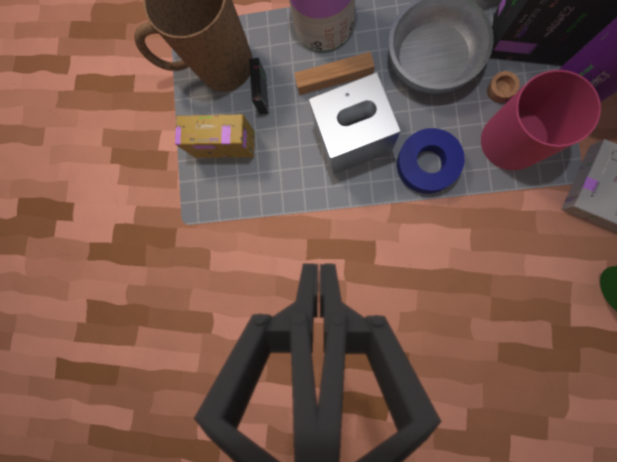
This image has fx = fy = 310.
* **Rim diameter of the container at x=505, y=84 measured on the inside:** 0.021 metres
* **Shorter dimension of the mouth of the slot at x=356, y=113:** 0.020 metres
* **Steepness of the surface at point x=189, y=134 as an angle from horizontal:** 0 deg
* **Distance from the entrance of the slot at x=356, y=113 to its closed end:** 0.037 metres
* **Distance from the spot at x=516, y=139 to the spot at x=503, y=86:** 0.104 metres
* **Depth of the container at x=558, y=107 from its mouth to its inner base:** 0.070 metres
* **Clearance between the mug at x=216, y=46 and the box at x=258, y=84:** 0.007 metres
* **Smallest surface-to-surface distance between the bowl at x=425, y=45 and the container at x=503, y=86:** 0.019 metres
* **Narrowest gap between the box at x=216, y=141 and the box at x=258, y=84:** 0.022 metres
